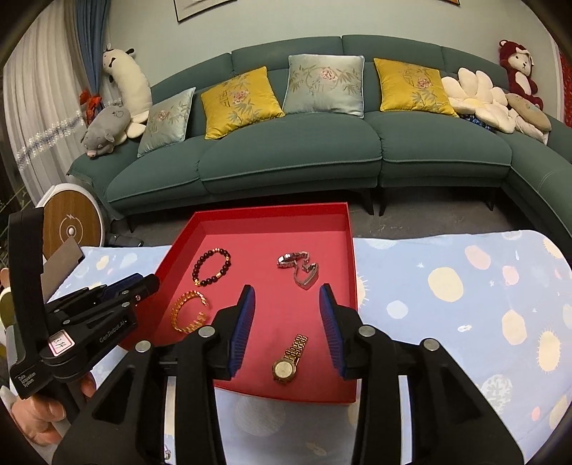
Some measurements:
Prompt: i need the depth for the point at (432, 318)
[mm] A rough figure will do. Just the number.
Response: 185

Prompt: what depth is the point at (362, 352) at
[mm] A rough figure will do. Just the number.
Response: 67

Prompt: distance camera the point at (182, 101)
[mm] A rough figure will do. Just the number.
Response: 1060

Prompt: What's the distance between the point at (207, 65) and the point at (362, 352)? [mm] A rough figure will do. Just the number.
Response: 1646

